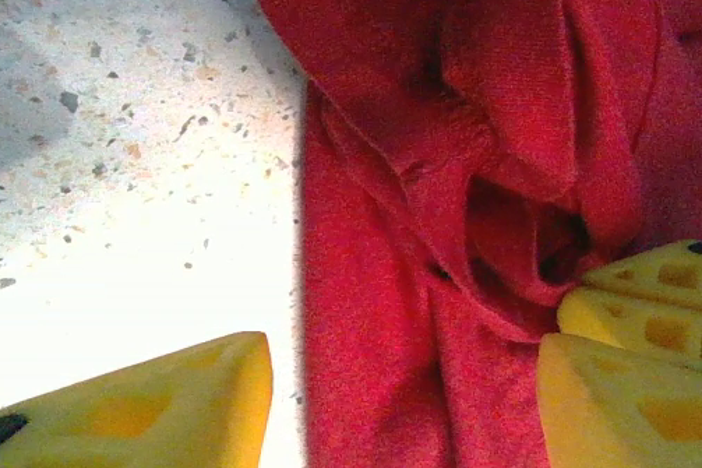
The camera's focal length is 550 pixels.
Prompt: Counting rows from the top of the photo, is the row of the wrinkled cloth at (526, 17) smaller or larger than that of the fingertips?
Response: smaller

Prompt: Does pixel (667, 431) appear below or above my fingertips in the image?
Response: below

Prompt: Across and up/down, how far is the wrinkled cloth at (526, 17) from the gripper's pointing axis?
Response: 2.4cm to the right / 5.0cm up

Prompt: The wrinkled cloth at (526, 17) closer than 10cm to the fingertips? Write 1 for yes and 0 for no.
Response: 1

